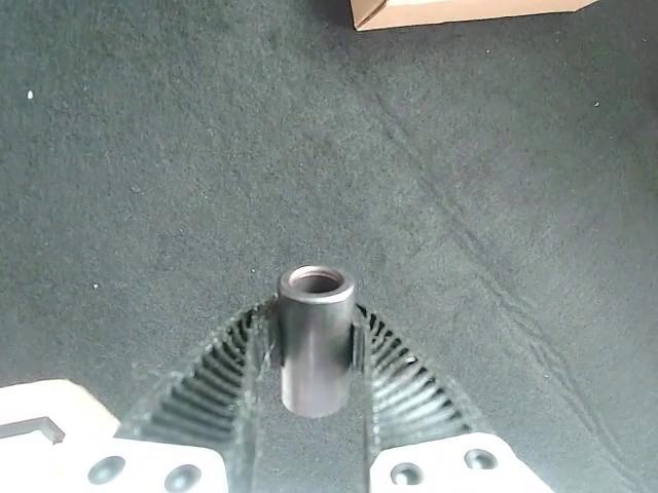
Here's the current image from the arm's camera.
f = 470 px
Operator: What is the depth value of the sleeve at (x=315, y=359)?
Robot: 4.8in.
Operator: Work out how far the spot at (x=37, y=438) is from the camera's viewpoint.
Robot: 8.7in.
Operator: Is the spot at (x=125, y=174) more distant from the camera than 7in? Return a boolean.
Robot: True
Operator: What's the range from the camera to the spot at (x=190, y=330)?
Robot: 9.8in.
